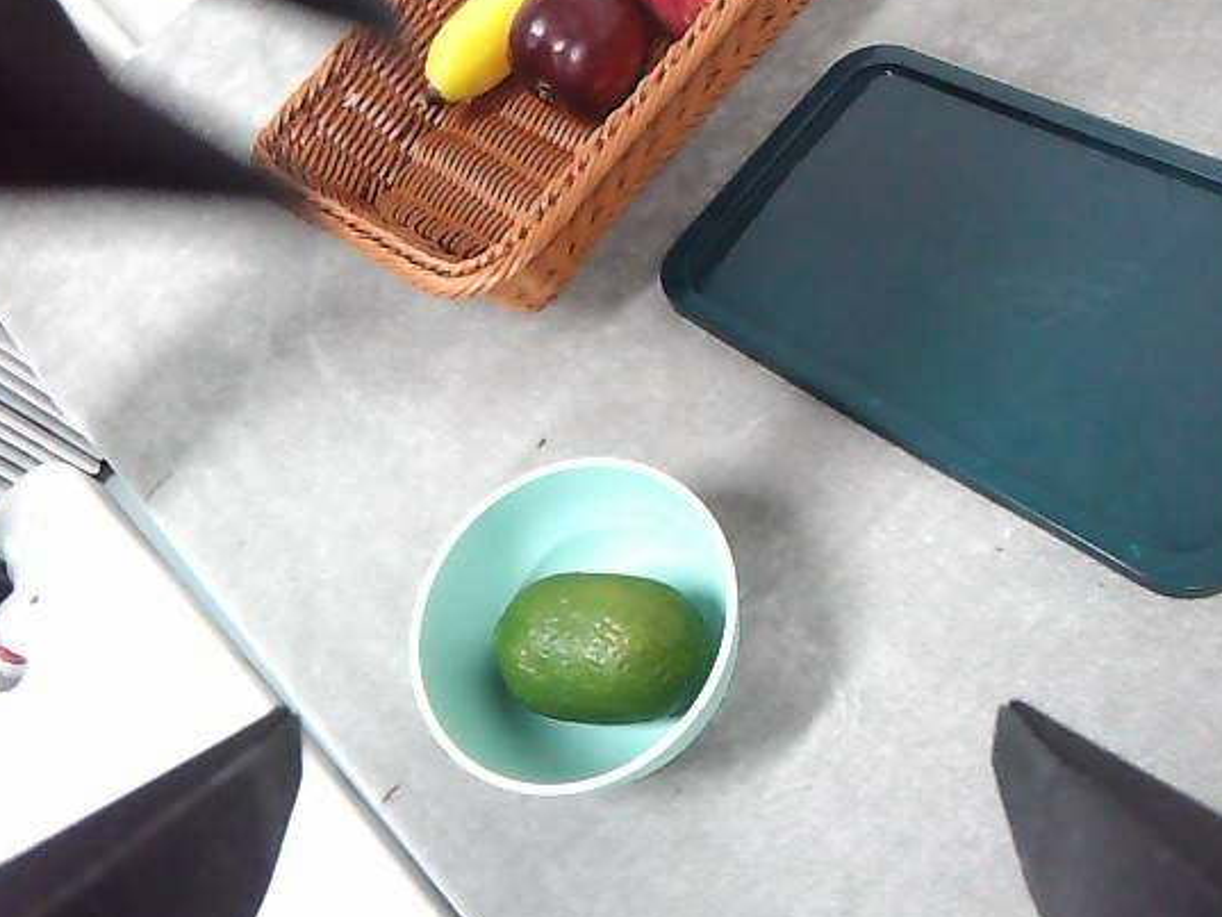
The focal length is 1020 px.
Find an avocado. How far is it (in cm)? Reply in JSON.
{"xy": [604, 647], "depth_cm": 34.2}
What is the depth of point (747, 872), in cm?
34.7
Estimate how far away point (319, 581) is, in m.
0.461
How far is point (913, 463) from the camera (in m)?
0.390
